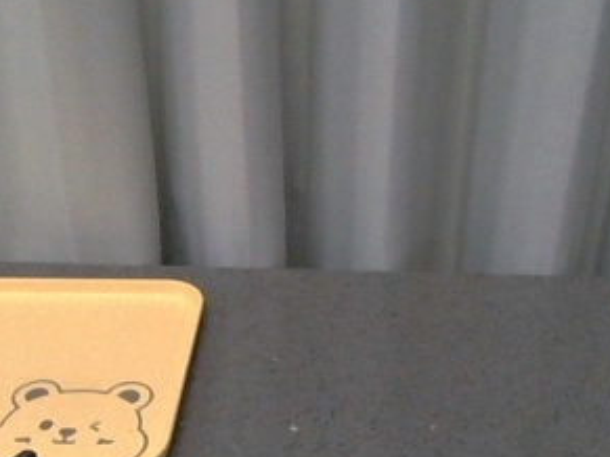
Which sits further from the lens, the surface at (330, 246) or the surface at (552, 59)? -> the surface at (330, 246)
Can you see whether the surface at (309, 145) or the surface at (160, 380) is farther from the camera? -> the surface at (309, 145)
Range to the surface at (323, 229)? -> roughly 74.8 centimeters
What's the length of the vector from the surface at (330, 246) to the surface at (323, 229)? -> roughly 1.7 centimeters
